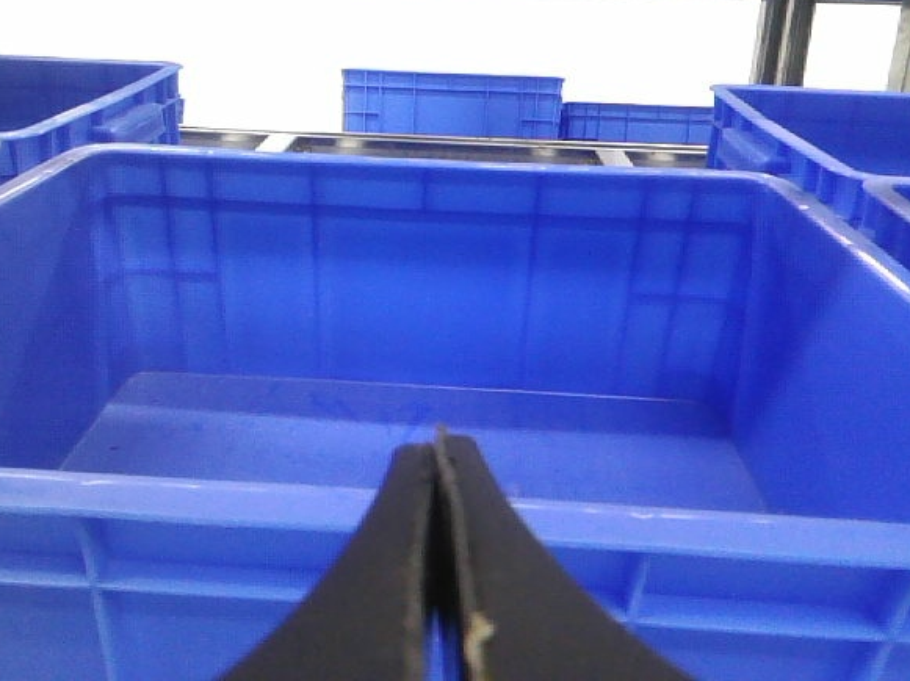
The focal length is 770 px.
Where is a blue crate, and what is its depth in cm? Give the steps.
Location: (382, 100)
Edge pixels: (344, 100), (560, 108)
Size in pixels = sqrt((560 - 344)^2 + (108 - 100)^2) = 216 px
True size ≈ 42.1 cm
Distance from the camera = focal length * true size / size in pixels = 770 * 42.1 / 216 = 150.1 cm
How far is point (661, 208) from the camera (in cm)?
47.4
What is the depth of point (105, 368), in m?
0.500
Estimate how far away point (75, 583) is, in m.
0.201
